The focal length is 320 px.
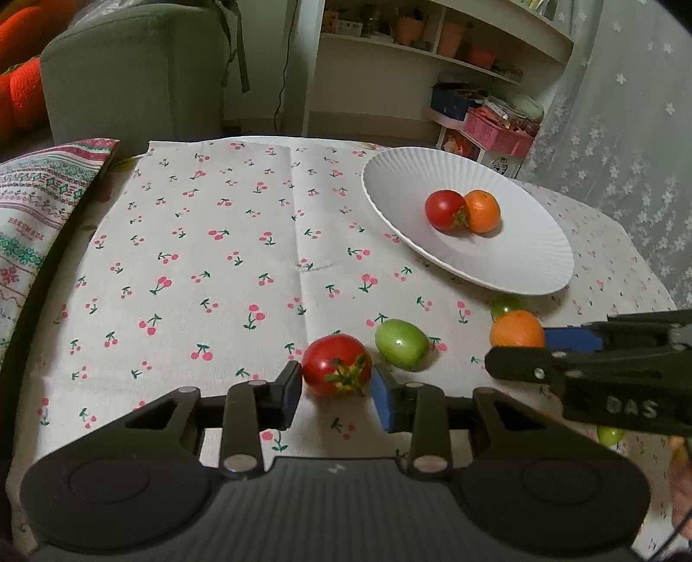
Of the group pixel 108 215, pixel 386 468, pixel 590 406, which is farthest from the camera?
pixel 108 215

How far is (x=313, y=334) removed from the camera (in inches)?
7.92

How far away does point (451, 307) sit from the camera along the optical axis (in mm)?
233

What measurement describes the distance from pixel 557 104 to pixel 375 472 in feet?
4.232

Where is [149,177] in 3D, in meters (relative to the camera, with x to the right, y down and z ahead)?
(-0.201, -0.128, 0.288)

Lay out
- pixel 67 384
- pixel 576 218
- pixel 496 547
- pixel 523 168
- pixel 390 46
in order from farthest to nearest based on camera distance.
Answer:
pixel 523 168 > pixel 390 46 > pixel 576 218 > pixel 67 384 > pixel 496 547

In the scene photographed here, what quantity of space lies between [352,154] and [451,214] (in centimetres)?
17.0

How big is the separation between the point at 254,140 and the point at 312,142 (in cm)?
7.4

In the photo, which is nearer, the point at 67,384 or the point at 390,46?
the point at 67,384

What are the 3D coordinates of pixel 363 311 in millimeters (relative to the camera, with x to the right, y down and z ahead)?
(19, 11, 219)

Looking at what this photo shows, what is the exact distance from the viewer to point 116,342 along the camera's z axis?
6.75 inches

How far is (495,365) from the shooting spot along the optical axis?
154 mm

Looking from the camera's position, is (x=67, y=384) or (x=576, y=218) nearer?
(x=67, y=384)

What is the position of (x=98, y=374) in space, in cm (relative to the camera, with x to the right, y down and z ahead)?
(-14.6, 4.9, 15.4)

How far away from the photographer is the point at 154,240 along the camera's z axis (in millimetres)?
234

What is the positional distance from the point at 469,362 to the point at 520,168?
1.214 m

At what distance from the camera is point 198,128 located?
432mm

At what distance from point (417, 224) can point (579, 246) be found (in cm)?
26.7

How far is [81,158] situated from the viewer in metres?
0.240

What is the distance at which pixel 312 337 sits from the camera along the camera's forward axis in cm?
19.9

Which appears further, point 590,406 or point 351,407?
point 351,407

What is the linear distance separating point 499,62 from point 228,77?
3.573 feet

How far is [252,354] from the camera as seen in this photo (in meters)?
0.185
